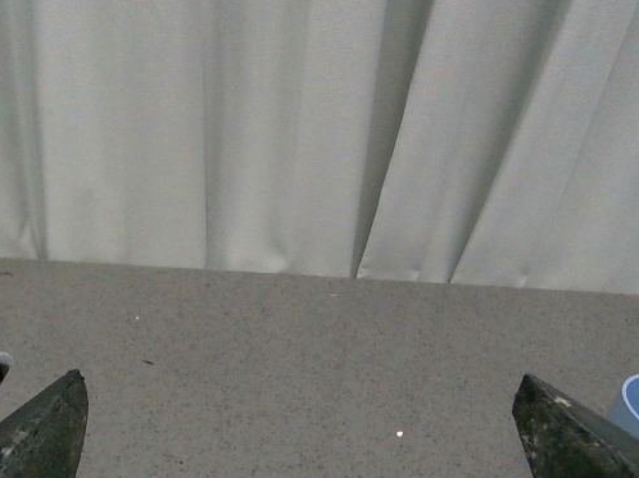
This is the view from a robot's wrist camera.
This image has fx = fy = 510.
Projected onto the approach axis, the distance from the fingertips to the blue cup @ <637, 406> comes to 0.210 m.
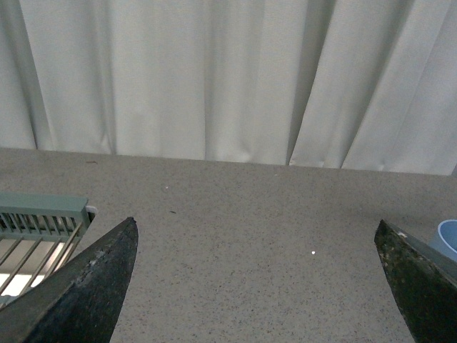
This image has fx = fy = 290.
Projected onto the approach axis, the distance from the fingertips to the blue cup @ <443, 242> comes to 0.180 m.
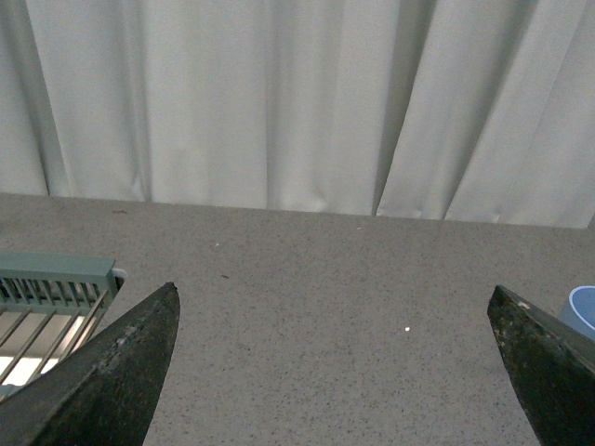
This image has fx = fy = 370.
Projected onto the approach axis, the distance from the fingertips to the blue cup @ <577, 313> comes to 0.181 m.
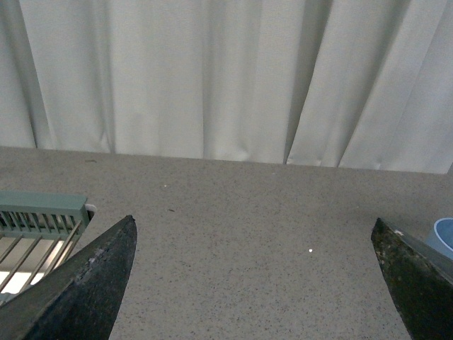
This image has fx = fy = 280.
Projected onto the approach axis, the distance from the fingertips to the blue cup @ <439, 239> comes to 0.181 m.
